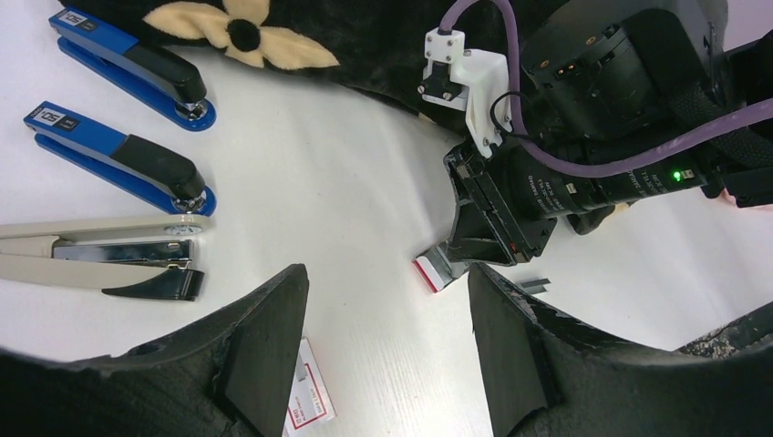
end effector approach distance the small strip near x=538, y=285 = 12.8cm.
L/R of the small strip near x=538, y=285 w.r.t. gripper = Right.
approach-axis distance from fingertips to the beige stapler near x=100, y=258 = 8.7cm.
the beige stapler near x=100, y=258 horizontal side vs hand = Left.
